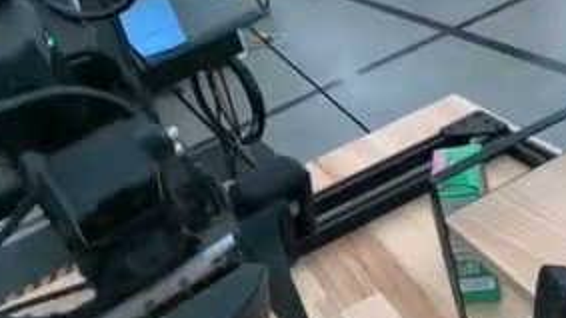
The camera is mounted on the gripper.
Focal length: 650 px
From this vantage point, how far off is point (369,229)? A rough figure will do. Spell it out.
seventy-one centimetres
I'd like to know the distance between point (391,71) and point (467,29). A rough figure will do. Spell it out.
fifty-three centimetres
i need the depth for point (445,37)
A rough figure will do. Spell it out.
three hundred forty-two centimetres
